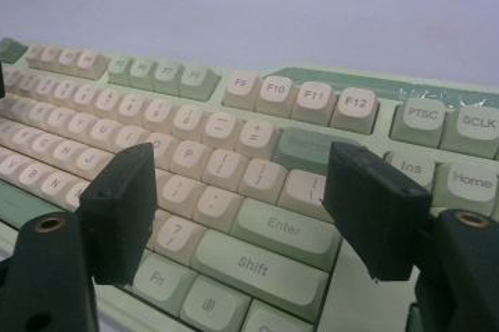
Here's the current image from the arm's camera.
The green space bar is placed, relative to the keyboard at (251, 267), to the left in this shot.
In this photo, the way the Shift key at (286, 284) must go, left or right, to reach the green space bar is left.
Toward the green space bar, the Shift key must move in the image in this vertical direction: up.
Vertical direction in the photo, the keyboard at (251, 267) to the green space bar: up.
